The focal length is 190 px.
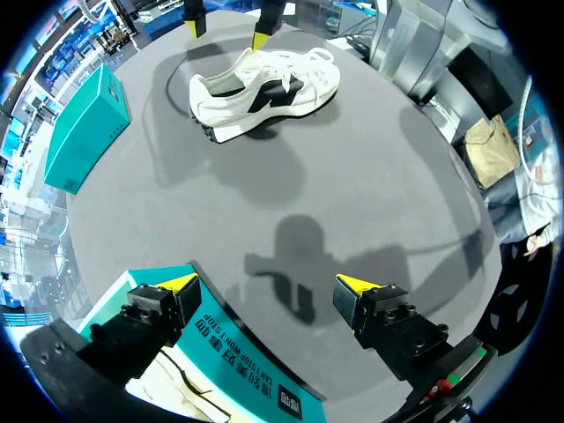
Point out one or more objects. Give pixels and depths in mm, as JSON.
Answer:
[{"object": "shoe", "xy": [265, 88], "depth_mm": 238}]

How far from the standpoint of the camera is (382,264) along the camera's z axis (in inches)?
10.14

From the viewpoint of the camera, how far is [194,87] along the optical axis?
0.671 feet

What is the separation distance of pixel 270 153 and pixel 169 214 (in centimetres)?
20.2

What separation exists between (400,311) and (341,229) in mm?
218

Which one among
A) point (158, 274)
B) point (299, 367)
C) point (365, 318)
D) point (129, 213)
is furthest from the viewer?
point (129, 213)

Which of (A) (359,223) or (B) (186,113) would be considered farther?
(B) (186,113)

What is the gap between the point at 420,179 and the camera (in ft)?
0.925

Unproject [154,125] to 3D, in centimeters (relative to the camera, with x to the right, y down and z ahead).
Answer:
(-28.0, -19.6, 32.9)

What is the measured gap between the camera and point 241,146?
305 millimetres

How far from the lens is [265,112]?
0.940 feet

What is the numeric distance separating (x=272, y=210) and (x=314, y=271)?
0.366 feet

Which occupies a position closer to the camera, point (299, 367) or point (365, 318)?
point (365, 318)

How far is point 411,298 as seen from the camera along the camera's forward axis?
24.2 centimetres

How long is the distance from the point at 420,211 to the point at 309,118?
27.1 centimetres

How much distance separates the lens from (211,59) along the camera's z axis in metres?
0.370

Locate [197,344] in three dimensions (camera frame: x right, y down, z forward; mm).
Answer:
(-80, 135, 141)

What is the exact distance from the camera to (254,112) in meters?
0.273
